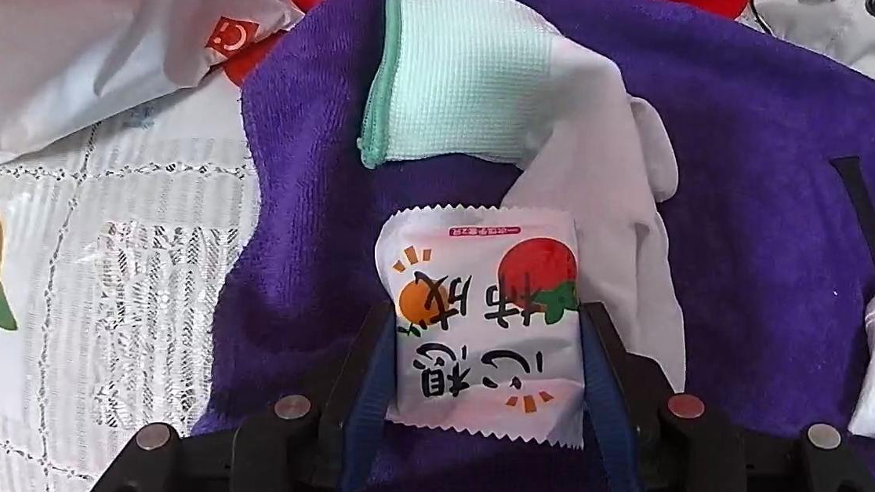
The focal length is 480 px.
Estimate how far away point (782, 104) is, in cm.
21.8
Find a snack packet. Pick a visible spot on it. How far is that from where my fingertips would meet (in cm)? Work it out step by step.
Where the fingertips would meet: at (484, 317), depth ≈ 13.1 cm
Snack packet: at (477, 282), depth ≈ 11.7 cm
Ahead = object depth − fingertip depth = 11.7 − 13.1 = -1.4 cm
Right of the fingertips ≈ -0.2 cm
Down from the fingertips ≈ -1.3 cm
Straight-line distance = √(ahead² + right² + down²) = √((-1.4)² + (-0.2)² + (-1.3)²) = 1.9 cm
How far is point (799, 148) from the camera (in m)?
0.215
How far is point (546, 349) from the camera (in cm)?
11.1
